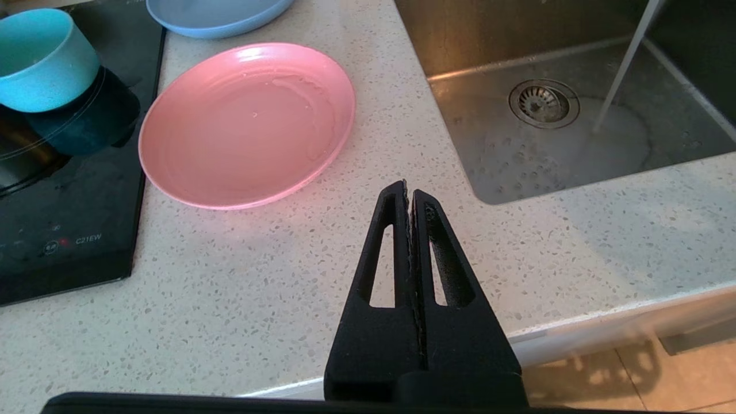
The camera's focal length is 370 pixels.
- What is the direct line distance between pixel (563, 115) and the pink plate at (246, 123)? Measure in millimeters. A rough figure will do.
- 502 mm
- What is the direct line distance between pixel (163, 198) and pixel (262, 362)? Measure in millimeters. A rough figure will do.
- 180 mm
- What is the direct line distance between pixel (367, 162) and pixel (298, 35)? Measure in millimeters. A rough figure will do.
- 205 mm
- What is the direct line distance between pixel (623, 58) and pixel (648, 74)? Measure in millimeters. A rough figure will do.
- 57 mm
